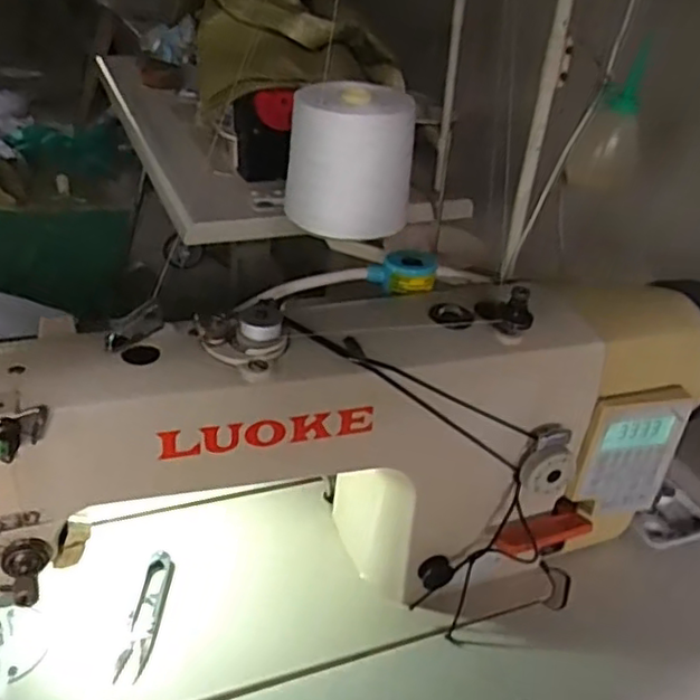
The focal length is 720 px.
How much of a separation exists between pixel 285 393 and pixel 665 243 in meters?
0.82

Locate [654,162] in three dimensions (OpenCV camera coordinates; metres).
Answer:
(0.428, -0.263, 1.006)

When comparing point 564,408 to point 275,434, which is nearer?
point 275,434

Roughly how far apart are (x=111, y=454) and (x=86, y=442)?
0.02 m

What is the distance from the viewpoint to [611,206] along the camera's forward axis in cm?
105.8

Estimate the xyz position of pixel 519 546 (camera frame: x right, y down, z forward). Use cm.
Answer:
(12.0, 13.9, 50.6)

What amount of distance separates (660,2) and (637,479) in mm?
672

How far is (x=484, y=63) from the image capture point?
129.5cm

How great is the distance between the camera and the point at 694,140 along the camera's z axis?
0.96 meters

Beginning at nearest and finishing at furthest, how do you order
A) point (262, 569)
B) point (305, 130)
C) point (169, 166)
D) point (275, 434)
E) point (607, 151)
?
point (275, 434) < point (262, 569) < point (607, 151) < point (305, 130) < point (169, 166)

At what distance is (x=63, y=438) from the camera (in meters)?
0.38

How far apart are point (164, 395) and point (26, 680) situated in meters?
0.23

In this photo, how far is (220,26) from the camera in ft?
3.99

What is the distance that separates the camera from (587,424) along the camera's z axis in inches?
20.09

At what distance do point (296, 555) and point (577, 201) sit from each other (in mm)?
727

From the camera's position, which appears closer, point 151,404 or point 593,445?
point 151,404

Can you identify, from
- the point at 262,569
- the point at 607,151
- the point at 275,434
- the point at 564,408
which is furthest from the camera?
the point at 607,151

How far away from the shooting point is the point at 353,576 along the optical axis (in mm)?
587

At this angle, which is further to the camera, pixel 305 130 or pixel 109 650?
pixel 305 130

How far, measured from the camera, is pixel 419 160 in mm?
1416

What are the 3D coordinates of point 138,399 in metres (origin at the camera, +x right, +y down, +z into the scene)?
(-0.114, 0.027, 0.385)

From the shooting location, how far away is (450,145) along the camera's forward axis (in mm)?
1338

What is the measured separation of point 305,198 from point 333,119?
0.368 ft
